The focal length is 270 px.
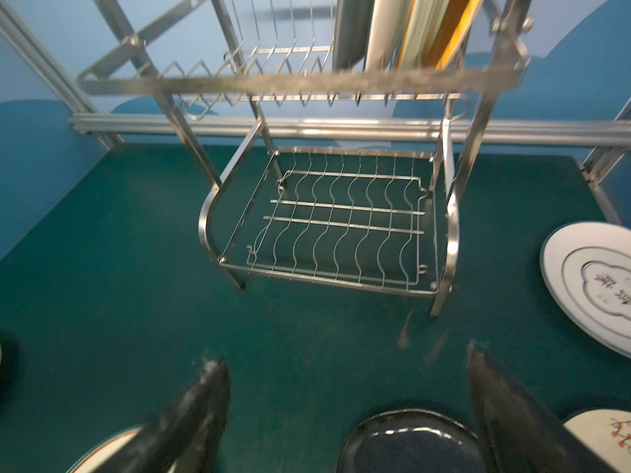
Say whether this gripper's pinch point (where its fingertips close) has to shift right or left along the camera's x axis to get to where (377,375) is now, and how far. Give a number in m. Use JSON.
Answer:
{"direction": "right", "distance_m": 0.076}

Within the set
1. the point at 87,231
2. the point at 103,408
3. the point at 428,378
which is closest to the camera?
the point at 428,378

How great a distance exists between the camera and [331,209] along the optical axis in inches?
20.45

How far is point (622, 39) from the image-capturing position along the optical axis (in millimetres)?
342

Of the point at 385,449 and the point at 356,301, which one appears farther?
the point at 356,301

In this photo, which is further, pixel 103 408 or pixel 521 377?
pixel 103 408

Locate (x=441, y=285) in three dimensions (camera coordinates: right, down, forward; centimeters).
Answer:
(15.3, 5.4, 31.2)

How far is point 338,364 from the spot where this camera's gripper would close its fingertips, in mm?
304

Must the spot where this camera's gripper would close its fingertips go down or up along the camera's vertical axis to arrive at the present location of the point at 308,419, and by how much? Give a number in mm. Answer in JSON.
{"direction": "down", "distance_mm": 169}

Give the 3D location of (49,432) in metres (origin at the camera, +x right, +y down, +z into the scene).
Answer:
(-0.344, 0.238, 0.406)

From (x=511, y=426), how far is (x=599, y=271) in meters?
0.474

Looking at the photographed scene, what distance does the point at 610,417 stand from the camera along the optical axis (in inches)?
10.98

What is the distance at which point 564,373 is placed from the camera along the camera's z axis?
31.7cm

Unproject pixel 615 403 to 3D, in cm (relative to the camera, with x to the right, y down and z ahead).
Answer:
(35.3, 18.5, 29.3)

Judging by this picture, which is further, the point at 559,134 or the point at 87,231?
the point at 87,231

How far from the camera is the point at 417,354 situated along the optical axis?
14.23 inches

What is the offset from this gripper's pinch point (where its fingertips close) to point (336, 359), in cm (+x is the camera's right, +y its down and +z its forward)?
(2.4, 11.5, 28.1)

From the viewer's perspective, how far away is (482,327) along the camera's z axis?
36.2 cm

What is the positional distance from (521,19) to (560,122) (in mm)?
435

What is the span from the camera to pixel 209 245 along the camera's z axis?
37.6 cm

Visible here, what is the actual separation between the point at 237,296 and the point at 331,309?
15.8 centimetres

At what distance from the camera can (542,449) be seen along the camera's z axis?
60mm

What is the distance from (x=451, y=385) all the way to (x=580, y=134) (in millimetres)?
469

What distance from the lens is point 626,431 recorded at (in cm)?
27.2

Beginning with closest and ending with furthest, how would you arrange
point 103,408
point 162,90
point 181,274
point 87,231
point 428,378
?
point 162,90 → point 428,378 → point 103,408 → point 181,274 → point 87,231

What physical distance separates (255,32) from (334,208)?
335mm

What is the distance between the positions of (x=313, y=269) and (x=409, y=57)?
0.344 meters
